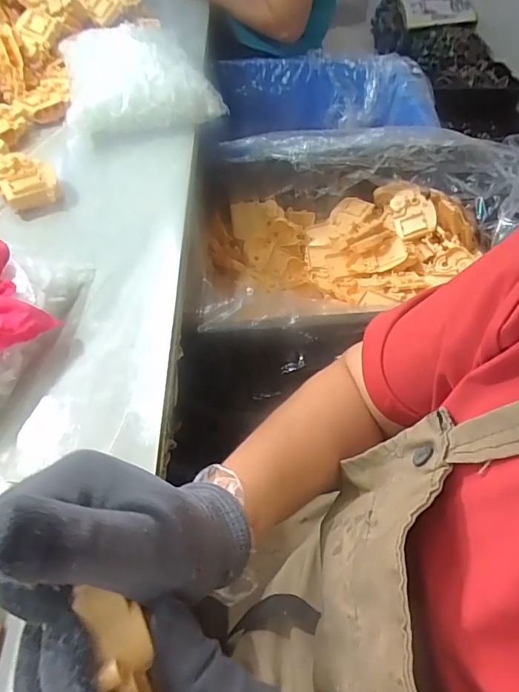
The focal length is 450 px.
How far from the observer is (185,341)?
0.54 metres

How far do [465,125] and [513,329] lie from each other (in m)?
2.67

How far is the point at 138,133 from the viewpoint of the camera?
0.67 m

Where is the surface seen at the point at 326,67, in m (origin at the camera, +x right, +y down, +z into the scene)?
(0.156, -0.647, 1.049)

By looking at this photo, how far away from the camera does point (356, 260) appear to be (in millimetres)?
767

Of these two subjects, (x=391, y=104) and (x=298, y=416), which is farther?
(x=391, y=104)

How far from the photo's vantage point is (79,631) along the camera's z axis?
0.16 metres

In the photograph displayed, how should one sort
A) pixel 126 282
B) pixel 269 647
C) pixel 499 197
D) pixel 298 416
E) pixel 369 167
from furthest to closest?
pixel 369 167 > pixel 499 197 > pixel 126 282 > pixel 269 647 > pixel 298 416

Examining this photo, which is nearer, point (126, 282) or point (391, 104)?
point (126, 282)

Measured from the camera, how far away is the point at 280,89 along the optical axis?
108.3 cm

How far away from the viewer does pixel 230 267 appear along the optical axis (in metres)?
0.81

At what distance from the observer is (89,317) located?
0.46 m

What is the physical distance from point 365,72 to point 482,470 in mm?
1104

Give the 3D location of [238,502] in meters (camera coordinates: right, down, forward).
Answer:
(-0.011, 0.079, 0.226)

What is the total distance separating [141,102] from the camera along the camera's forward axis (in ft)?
2.18

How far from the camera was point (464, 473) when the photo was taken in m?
0.20

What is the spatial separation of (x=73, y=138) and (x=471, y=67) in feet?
8.16

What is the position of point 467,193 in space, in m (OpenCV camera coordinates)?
(0.338, -0.248, 0.734)

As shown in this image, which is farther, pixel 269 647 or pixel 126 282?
pixel 126 282

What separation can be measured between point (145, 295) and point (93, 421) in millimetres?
150

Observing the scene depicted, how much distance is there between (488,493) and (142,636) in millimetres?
151

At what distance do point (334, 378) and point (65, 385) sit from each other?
0.24 metres

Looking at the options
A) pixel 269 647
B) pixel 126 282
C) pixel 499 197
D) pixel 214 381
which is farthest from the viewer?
pixel 499 197
